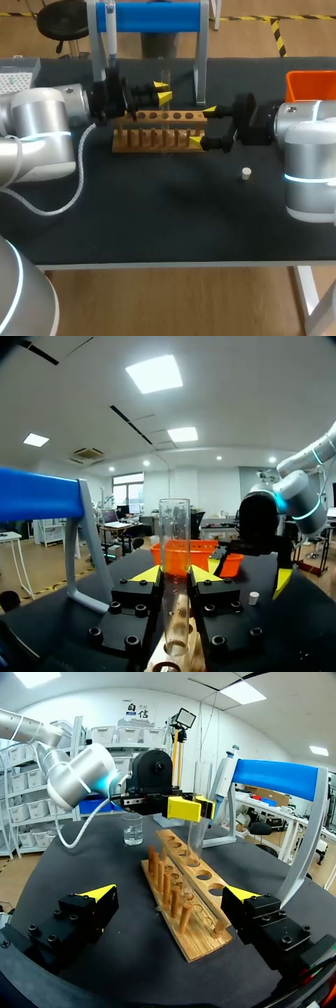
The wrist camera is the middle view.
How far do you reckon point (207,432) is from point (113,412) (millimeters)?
1997 millimeters.
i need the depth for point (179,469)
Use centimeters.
536.1 centimeters.
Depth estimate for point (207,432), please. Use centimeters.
295.3 centimeters.
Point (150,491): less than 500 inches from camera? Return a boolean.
True
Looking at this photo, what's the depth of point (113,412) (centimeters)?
209.6 centimeters.
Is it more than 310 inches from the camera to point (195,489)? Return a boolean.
False
